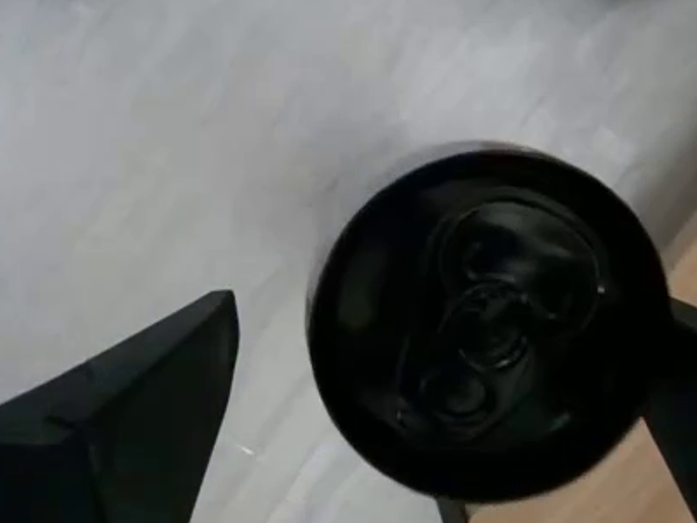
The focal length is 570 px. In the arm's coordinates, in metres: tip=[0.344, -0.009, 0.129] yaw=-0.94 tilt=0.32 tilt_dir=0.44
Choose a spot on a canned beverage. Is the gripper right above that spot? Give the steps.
Canned beverage: at (490, 326)
Where the gripper would land: (421, 323)
Error right in the image ≈ 0.007 m
Error up in the image ≈ 0.005 m
Image right, in the arm's axes = (cos(yaw), sin(yaw)) = (cos(-0.94), sin(-0.94)) = (0.590, -0.808)
Image up, in the arm's axes = (-sin(yaw), cos(yaw)) = (0.808, 0.590)
Move = error right · image right + error up · image up = 0.007 · (0.590, -0.808) + 0.005 · (0.808, 0.590) = (0.008, -0.003) m
Target = tip + move = (0.344, -0.009) + (0.008, -0.003) = (0.352, -0.012) m
Length of the move = √(0.008² + (-0.003)²) = 0.009 m
Lined up (within 0.02 m)? 0.009 < 0.02, so yes
